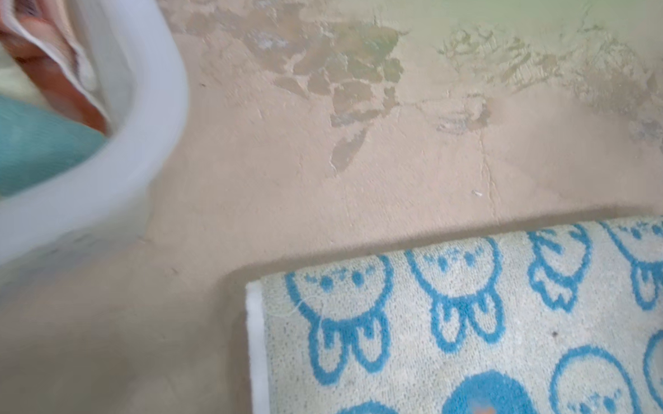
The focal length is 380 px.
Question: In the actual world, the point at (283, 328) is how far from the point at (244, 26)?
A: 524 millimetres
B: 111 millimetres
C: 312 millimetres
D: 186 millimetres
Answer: D

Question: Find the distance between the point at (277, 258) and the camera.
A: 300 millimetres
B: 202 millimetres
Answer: B

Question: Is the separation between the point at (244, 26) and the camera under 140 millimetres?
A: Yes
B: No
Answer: B

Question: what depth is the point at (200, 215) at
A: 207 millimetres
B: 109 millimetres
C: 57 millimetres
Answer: A

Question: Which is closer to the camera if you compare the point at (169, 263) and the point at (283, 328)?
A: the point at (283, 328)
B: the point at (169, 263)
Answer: A

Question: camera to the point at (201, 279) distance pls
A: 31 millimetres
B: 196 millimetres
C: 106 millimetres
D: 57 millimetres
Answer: B

